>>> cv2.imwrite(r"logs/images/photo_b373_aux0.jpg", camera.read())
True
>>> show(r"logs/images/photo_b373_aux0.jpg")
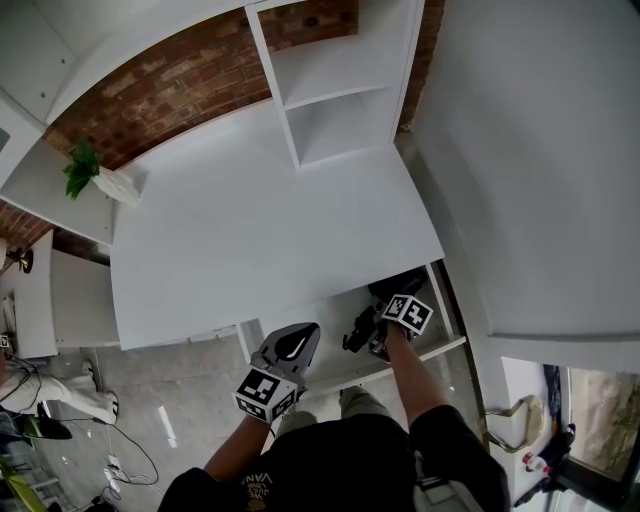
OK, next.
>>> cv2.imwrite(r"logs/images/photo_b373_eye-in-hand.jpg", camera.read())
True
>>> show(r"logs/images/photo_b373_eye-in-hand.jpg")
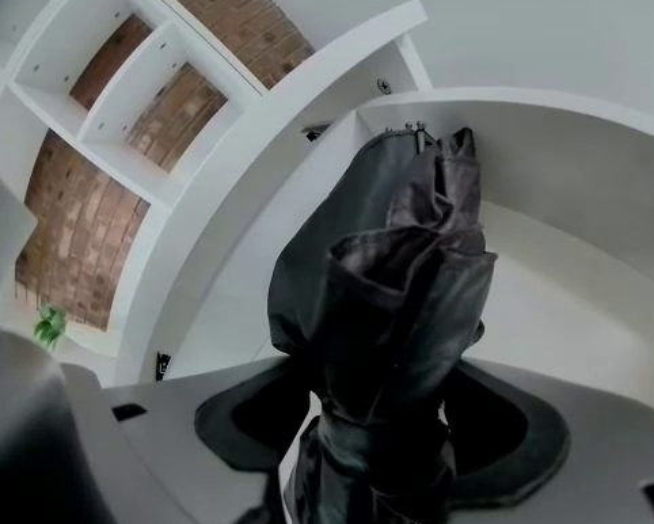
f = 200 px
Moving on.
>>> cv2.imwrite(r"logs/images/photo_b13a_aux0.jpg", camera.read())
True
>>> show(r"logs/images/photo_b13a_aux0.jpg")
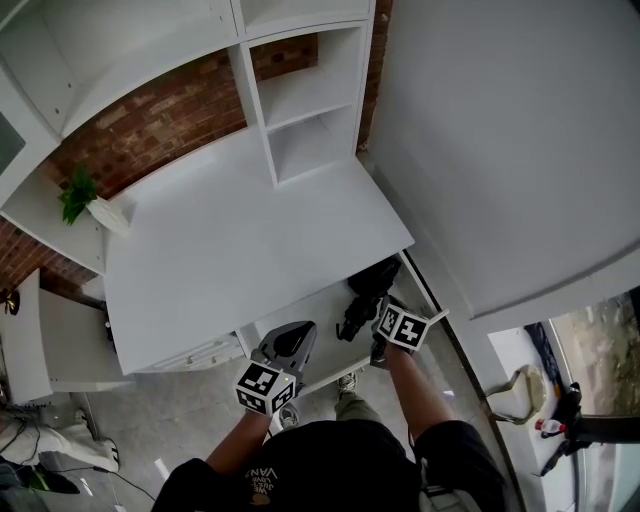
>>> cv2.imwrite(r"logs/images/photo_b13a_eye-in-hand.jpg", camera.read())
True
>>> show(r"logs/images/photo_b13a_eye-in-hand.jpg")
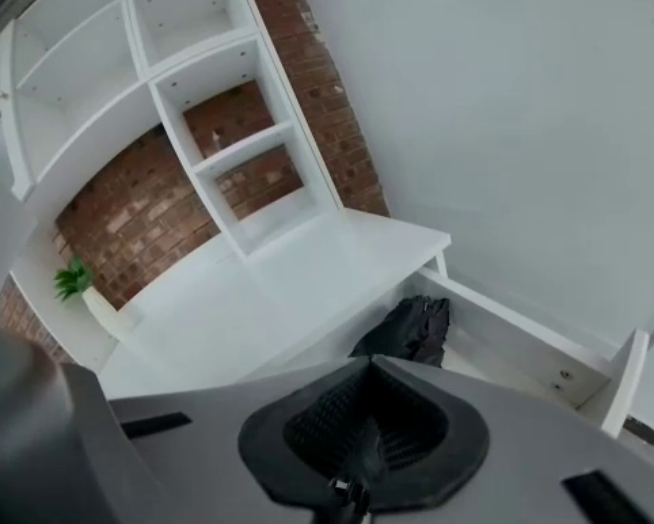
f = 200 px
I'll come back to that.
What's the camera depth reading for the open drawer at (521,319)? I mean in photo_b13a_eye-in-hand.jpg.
Roughly 6.0 in.
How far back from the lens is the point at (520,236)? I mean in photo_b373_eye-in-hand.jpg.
I'd say 3.7 in.
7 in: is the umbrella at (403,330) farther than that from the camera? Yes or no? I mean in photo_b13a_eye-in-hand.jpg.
Yes
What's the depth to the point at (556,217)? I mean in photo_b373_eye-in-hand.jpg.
Somewhere near 2.8 in.
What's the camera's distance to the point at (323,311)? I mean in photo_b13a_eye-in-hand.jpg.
Roughly 9.9 in from the viewpoint.
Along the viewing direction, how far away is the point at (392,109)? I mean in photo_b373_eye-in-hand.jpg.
Estimated at 4.2 in.
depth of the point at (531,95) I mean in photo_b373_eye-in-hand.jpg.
Depth: 1.7 in.
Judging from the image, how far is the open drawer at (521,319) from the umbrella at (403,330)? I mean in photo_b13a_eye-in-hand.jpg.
About 5.3 in.
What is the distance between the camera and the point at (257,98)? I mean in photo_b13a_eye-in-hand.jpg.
It's 25.3 in away.
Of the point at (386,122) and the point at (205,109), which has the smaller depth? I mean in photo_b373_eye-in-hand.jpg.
The point at (386,122), it seems.
